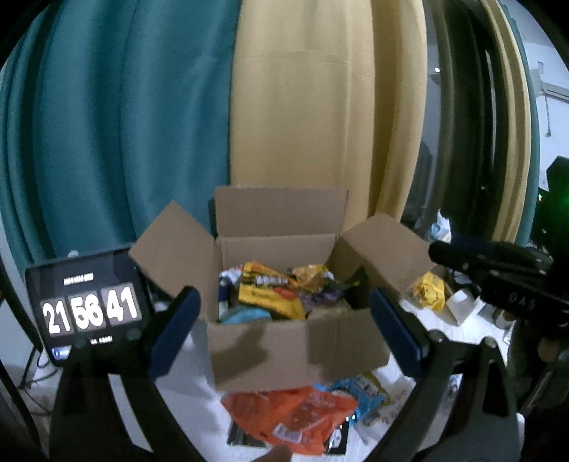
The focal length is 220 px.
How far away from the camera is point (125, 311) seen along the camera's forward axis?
25.8 centimetres

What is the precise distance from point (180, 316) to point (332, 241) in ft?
1.405

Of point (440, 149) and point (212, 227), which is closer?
point (212, 227)

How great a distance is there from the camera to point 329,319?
0.240m

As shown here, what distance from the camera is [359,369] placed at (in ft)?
0.848

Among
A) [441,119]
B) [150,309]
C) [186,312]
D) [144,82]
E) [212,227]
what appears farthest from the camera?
[441,119]

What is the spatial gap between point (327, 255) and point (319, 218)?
99 mm

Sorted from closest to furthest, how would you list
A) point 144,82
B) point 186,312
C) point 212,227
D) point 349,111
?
point 186,312 → point 144,82 → point 349,111 → point 212,227

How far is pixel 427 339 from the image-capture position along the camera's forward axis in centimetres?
6.2

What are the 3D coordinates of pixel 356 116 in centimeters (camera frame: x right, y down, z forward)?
(14.5, -22.7, 37.6)

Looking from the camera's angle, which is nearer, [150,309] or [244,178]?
[150,309]

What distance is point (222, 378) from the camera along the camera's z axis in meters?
0.216

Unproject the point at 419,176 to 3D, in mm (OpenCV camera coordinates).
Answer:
(760, -300, 1019)

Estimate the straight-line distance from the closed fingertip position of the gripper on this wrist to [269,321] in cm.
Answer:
12.5

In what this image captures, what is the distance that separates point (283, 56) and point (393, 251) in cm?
38.8

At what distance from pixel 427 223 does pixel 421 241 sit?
954mm

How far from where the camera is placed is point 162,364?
0.064 meters

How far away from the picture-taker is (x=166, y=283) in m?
0.209

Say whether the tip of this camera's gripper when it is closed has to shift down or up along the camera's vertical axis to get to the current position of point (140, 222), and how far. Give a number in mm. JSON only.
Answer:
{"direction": "up", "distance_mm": 47}

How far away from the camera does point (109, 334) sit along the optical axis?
23.2cm

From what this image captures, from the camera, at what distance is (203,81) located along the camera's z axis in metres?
0.293

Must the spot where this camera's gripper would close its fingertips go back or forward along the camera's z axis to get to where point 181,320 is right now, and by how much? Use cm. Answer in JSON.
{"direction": "back", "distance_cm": 4.5}

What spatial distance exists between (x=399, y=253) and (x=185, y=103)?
0.450 meters

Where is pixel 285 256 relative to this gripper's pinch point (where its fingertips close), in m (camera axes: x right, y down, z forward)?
(0.004, 0.021, 0.340)

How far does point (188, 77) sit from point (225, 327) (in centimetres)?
37.5

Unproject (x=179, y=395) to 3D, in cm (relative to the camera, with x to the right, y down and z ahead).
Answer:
(-14.9, 23.7, 21.8)
